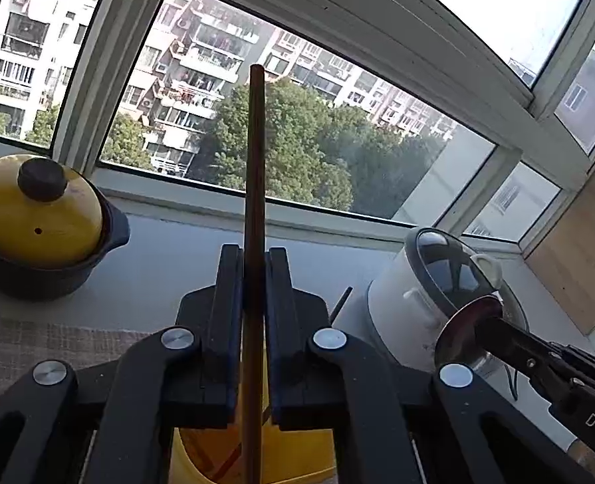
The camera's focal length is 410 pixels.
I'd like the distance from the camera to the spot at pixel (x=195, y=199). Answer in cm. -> 62.2 cm
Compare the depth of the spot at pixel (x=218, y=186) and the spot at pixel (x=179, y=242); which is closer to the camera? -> the spot at pixel (x=179, y=242)
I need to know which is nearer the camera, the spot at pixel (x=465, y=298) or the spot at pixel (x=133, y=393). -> the spot at pixel (x=133, y=393)
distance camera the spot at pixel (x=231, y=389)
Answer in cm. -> 7.7 cm
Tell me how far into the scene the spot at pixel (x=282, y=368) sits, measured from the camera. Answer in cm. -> 8.1 cm
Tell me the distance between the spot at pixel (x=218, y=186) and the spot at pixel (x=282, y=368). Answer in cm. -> 60.8 cm
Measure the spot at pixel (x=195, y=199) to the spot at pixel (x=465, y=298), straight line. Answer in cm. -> 43.3 cm
